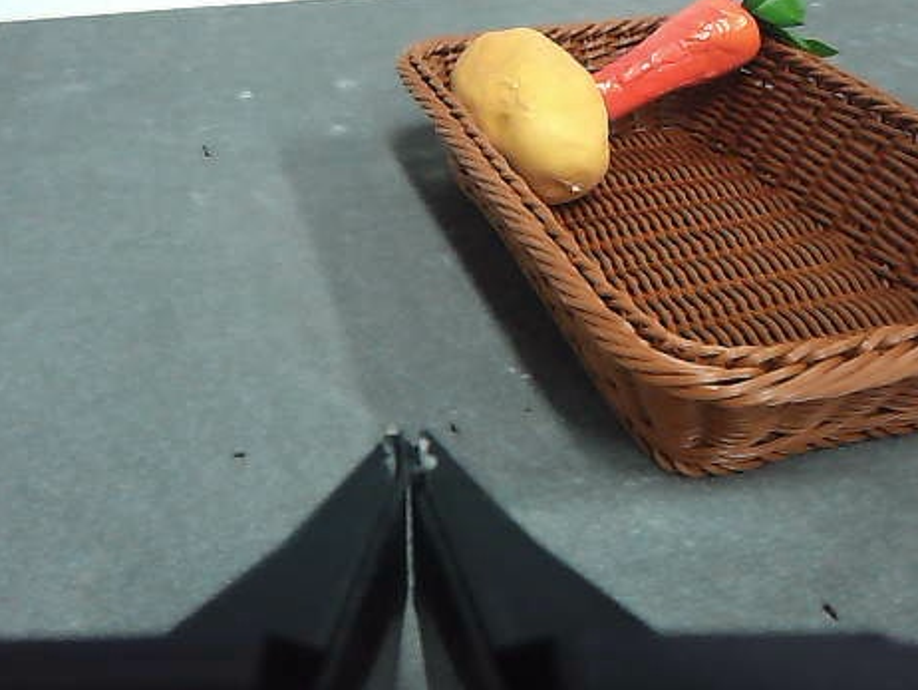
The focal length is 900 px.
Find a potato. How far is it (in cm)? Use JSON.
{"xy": [537, 104], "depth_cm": 38.3}
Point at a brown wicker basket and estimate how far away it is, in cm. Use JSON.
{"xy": [787, 273], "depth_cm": 36.9}
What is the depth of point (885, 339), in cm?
24.1
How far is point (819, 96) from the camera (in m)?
0.415
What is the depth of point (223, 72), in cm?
59.1
